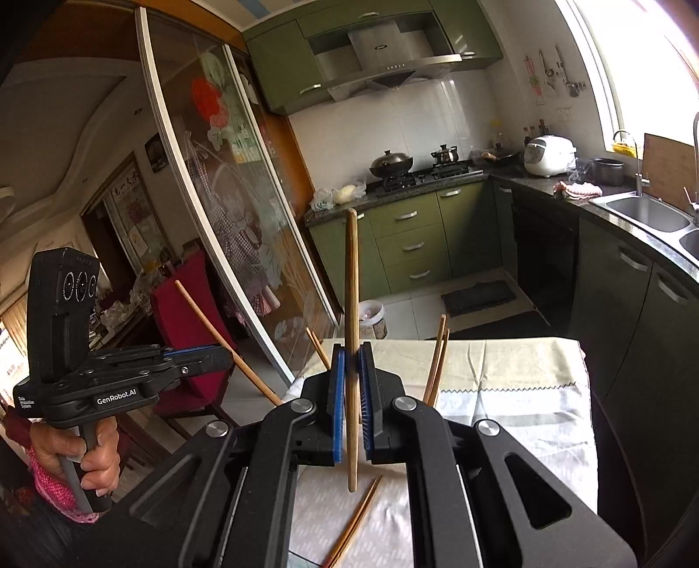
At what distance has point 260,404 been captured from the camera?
5.001 feet

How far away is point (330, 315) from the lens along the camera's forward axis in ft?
6.214

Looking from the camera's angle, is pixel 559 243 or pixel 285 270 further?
pixel 285 270

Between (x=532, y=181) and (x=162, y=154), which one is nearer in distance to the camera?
(x=532, y=181)

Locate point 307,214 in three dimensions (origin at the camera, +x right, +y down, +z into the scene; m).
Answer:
(-0.278, -0.517, 1.826)

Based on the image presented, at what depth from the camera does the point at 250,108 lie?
1.265 meters

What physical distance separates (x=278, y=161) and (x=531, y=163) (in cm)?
152.6

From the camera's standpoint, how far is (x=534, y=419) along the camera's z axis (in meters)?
0.305

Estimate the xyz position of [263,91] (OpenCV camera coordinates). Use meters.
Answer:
(-0.581, -1.372, 1.440)

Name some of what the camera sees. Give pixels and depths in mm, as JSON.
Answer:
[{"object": "red chair", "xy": [192, 323], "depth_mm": 1024}]

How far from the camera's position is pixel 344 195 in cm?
183.9

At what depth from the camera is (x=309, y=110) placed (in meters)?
1.826

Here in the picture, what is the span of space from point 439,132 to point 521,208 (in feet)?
3.496

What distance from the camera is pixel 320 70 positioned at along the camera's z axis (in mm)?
1377

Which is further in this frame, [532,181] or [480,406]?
[532,181]

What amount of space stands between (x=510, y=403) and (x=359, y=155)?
6.758 feet

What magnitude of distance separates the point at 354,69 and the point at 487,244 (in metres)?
1.670

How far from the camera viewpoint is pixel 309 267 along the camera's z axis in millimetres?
1720
